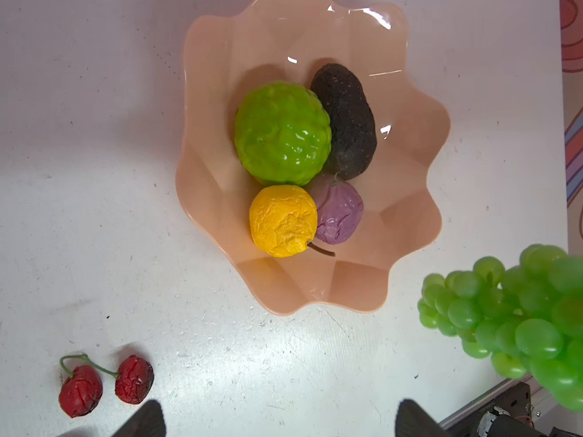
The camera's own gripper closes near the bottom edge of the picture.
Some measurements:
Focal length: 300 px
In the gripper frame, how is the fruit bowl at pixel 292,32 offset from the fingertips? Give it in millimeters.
16 millimeters to the right / 128 millimeters up / 228 millimeters forward
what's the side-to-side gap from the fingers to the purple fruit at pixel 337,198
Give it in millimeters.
52 millimeters to the right
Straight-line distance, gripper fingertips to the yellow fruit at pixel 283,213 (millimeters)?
Approximately 141 millimeters
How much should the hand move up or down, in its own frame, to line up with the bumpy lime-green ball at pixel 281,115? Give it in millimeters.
73 millimeters up
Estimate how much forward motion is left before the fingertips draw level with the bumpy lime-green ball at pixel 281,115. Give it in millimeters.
Approximately 162 millimeters
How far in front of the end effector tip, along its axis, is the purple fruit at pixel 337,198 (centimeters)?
Approximately 17.4 centimeters
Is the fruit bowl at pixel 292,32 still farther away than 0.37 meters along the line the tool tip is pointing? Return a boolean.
False
